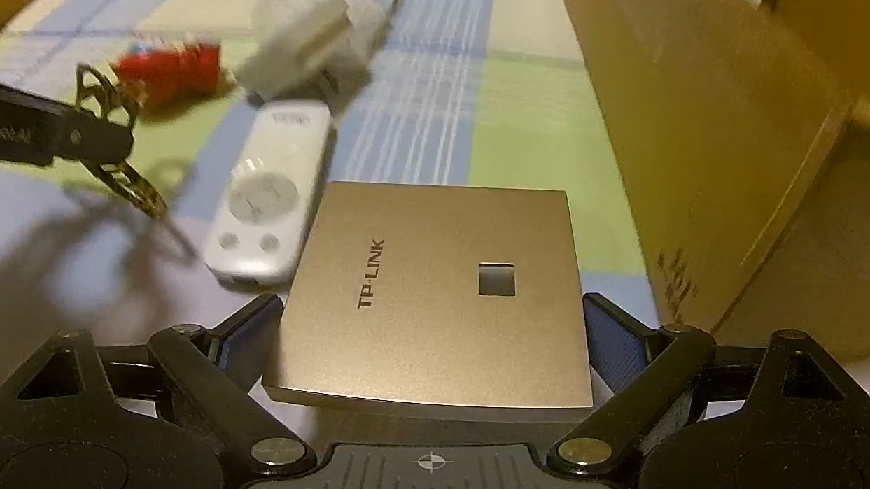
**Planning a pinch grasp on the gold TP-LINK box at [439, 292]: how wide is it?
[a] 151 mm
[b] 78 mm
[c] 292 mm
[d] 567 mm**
b

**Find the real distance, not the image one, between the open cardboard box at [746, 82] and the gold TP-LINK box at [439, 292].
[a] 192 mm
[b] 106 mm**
b

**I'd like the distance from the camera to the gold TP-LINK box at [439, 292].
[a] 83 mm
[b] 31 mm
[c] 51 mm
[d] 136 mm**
d

